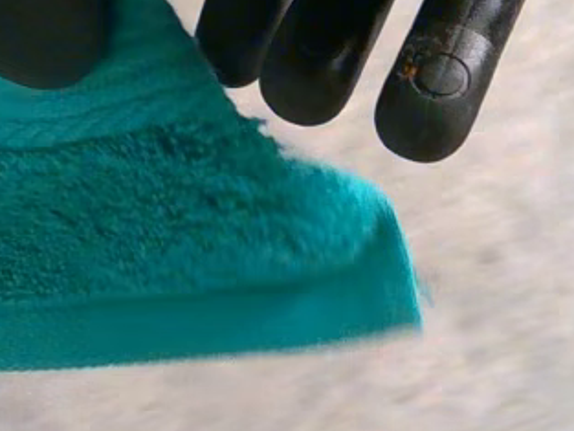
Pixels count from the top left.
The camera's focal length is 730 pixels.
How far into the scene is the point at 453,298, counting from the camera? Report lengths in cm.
59.7
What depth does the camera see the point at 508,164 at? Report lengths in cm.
61.2
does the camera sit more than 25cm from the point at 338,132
Yes
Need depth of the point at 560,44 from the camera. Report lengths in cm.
62.6
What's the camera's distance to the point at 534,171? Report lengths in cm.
61.6
